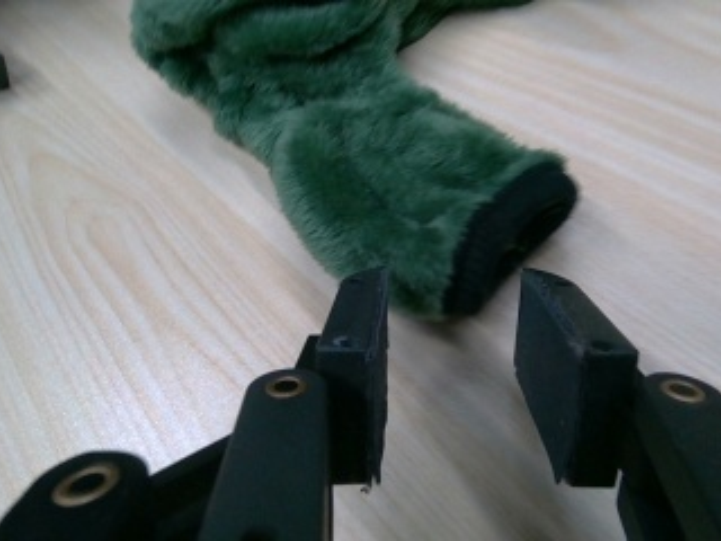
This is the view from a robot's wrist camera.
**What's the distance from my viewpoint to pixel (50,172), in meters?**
It's about 0.196 meters away.

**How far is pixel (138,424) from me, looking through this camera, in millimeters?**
133 millimeters, roughly.

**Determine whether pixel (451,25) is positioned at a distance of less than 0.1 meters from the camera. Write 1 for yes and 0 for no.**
0

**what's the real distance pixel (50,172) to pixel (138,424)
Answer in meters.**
Somewhere around 0.116 meters.

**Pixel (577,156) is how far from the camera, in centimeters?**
14.3 centimeters or so.

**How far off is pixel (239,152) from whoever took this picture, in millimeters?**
It's about 177 millimeters away.

